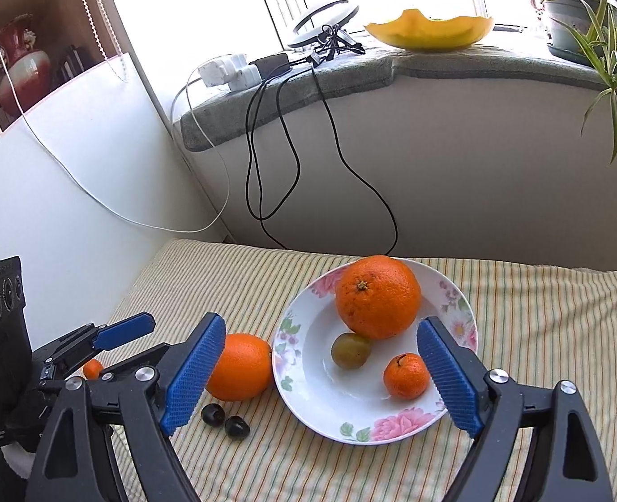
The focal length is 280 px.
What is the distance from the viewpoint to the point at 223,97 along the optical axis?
42.2 centimetres

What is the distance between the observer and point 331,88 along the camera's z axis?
0.320 meters

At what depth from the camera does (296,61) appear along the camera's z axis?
1.304 ft

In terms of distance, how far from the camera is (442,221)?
0.409m

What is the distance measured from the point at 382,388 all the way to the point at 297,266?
0.189m

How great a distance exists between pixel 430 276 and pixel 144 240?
19.85 inches

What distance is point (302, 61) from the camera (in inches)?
15.51

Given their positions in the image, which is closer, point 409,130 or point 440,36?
point 440,36

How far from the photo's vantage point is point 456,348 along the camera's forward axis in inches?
3.30

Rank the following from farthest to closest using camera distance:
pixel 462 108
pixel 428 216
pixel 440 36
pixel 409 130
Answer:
1. pixel 428 216
2. pixel 409 130
3. pixel 462 108
4. pixel 440 36

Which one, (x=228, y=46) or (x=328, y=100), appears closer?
(x=328, y=100)

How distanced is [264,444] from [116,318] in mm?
371

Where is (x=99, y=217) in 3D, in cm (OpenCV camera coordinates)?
(-37.8, -5.8, 39.0)

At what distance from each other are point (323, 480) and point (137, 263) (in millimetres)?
490

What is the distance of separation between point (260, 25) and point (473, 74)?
2.958ft

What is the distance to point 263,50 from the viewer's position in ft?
2.645

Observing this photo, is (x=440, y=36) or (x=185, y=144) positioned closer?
(x=440, y=36)

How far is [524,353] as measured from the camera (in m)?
0.177

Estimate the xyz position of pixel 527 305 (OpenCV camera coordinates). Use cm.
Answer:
(21.2, 5.5, 20.2)

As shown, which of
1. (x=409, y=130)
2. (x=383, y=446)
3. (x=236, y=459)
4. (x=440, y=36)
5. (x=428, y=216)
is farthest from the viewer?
(x=428, y=216)

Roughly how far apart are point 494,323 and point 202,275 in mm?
388

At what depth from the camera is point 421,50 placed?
0.255m

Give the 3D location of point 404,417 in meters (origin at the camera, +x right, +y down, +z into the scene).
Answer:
(0.070, 0.125, 0.169)
